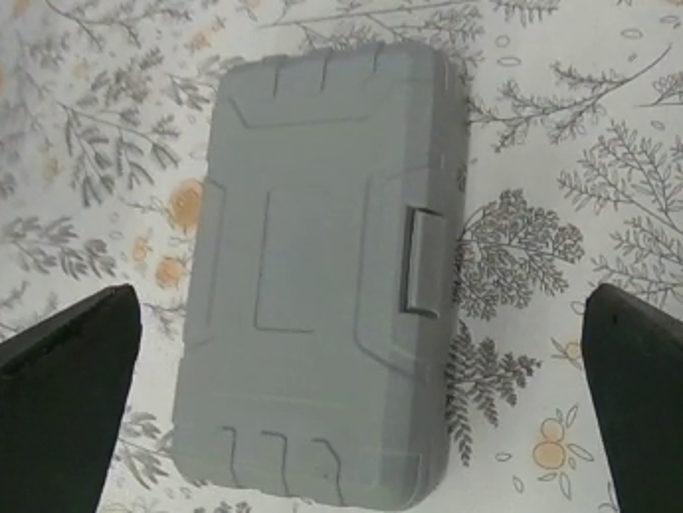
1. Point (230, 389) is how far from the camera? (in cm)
34 cm.
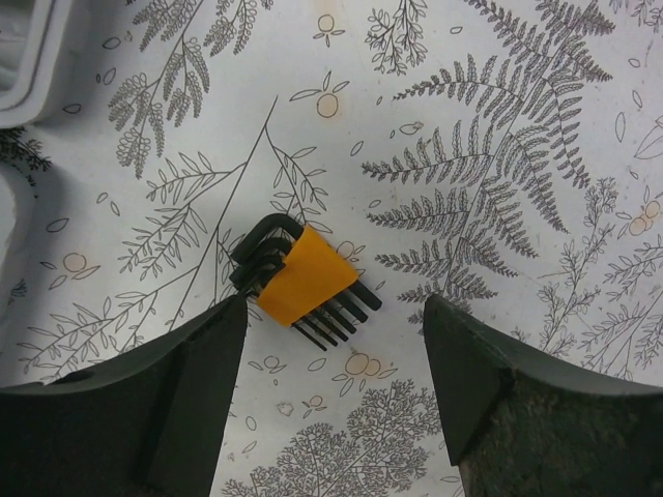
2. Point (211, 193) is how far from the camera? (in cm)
15 cm.
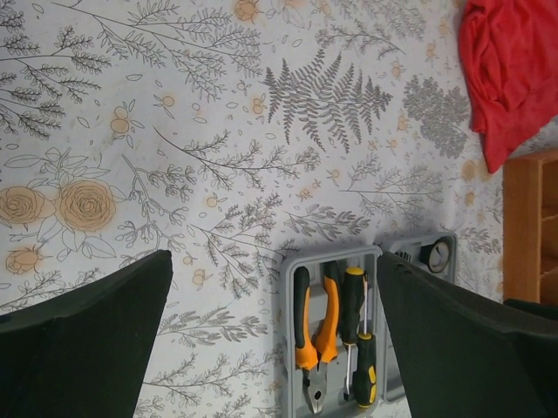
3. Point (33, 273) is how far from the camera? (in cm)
24 cm.
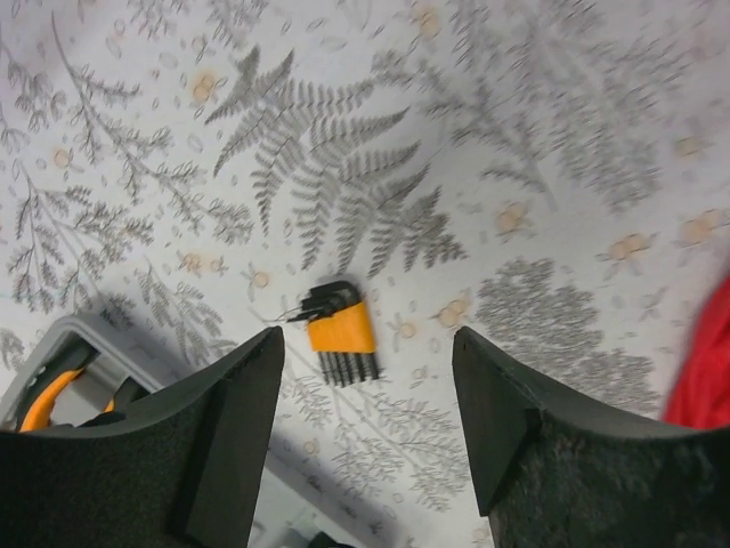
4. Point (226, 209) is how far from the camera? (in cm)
25 cm.
